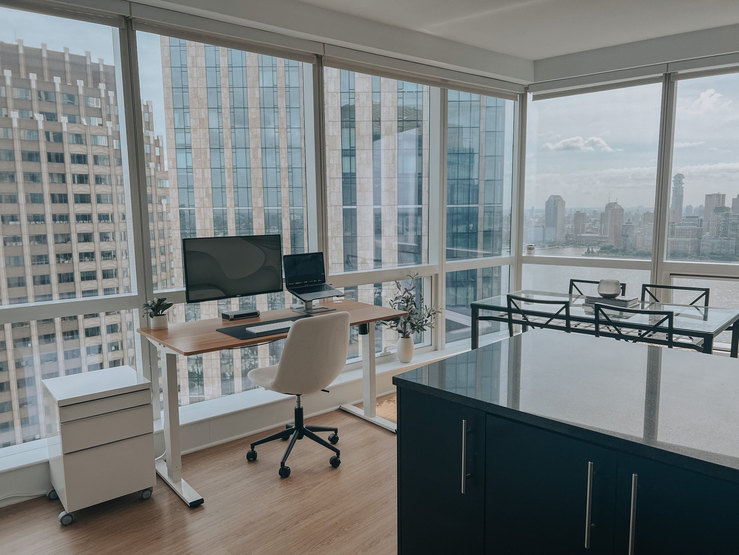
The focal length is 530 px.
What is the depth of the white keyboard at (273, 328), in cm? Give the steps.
Opposite edges: (246, 331), (293, 322)
Physical size ~ 27.1 cm
Size in pixels = sqrt((293 - 246)**2 + (331 - 322)**2) = 48 px
Distance = focal length * physical size / size in pixels = 530 * 27.1 / 48 = 299.2 cm
